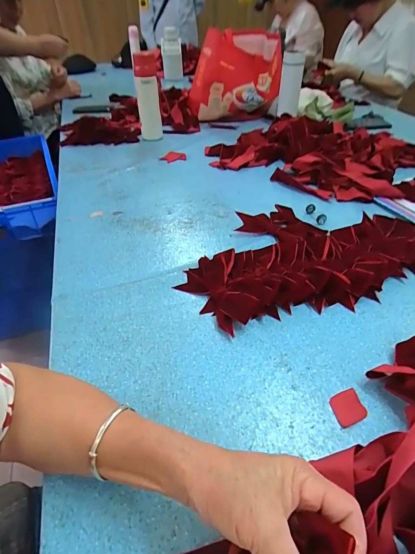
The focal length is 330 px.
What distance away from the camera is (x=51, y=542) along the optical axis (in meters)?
0.275

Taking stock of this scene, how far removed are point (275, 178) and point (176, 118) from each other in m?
0.562

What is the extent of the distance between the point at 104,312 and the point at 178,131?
84.9 centimetres

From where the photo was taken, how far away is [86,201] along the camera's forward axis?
73.7 centimetres

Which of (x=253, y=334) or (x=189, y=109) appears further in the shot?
(x=189, y=109)

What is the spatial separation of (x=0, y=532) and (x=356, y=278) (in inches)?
20.80

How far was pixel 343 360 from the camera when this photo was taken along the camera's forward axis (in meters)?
0.405

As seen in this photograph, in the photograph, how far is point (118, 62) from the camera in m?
2.326

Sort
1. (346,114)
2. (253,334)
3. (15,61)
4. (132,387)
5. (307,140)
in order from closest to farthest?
(132,387), (253,334), (307,140), (346,114), (15,61)

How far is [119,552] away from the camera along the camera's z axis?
10.63 inches

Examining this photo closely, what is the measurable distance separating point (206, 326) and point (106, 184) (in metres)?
0.530

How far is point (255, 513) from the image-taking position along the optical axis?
208mm

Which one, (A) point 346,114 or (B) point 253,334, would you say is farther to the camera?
(A) point 346,114

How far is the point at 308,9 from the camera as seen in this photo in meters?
1.936

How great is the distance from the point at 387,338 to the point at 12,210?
938 millimetres

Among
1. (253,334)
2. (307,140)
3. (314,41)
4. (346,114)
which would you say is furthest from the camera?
(314,41)

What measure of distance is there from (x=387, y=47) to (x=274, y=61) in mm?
671

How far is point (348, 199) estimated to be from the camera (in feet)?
2.371

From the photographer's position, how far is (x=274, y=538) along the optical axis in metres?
0.203

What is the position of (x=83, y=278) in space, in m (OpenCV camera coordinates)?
(-0.204, 0.003, 0.540)

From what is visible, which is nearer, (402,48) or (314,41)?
(402,48)

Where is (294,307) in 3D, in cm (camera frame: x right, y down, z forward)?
(12.4, 4.3, 47.2)

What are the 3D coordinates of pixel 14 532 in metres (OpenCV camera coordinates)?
(-0.205, 0.273, 0.351)
